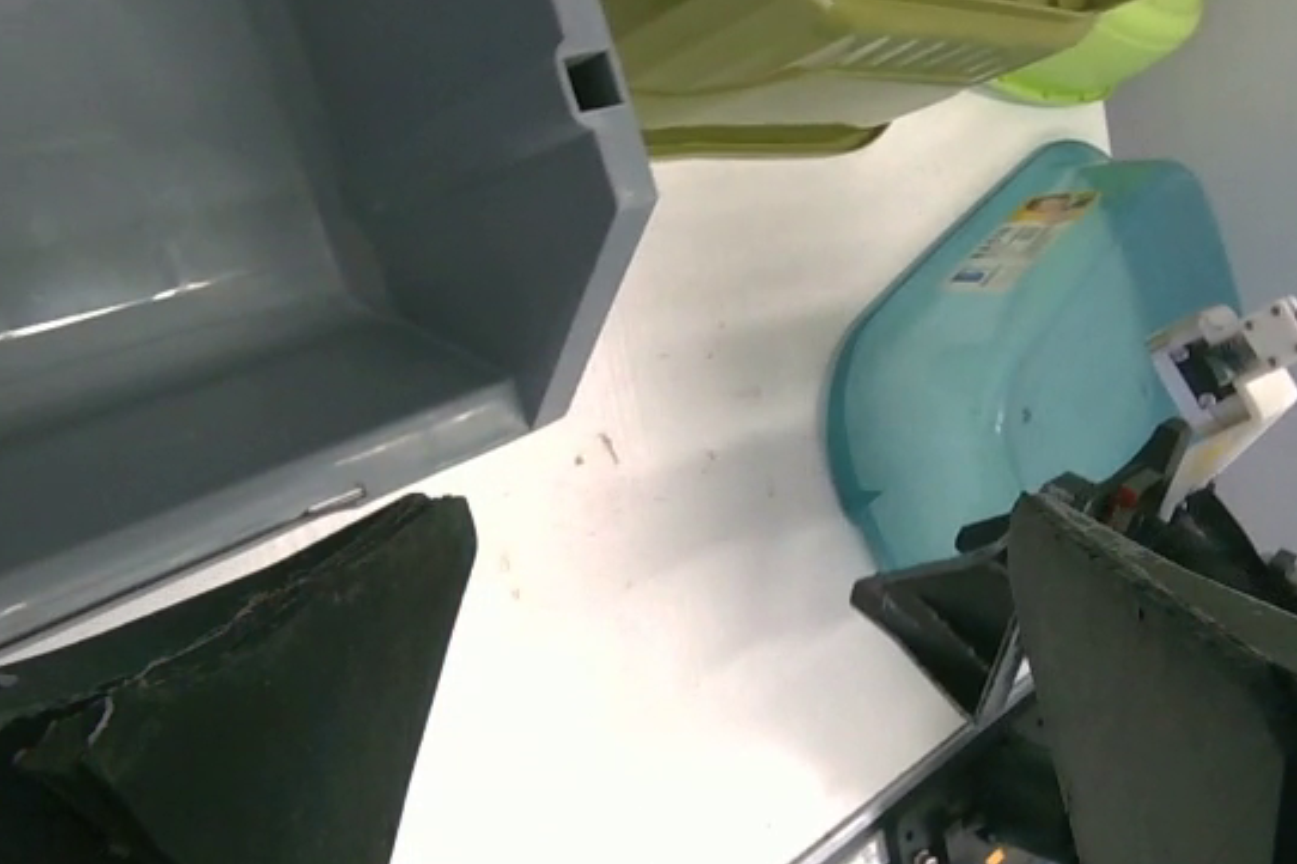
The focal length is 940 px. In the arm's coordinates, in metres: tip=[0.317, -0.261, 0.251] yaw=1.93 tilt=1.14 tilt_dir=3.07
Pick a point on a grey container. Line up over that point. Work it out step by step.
Grey container: pixel (307, 173)
Spot straight below the gripper: (289, 492)
Error right in the image: about -0.001 m
Error up in the image: about 0.111 m
Image right, in the arm's axes = (cos(yaw), sin(yaw)) = (cos(1.93), sin(1.93)) = (-0.352, 0.936)
Image up, in the arm's axes = (-sin(yaw), cos(yaw)) = (-0.936, -0.352)
Move = error right * image right + error up * image up = -0.001 * (-0.352, 0.936) + 0.111 * (-0.936, -0.352) = (-0.104, -0.040) m
Goal = tip + move = (0.317, -0.261) + (-0.104, -0.040) = (0.213, -0.301) m
Distance to move = sqrt((-0.104)^2 + (-0.040)^2) = 0.111 m
Already lined up (within 0.02 m)? 0.111 >= 0.02, so no
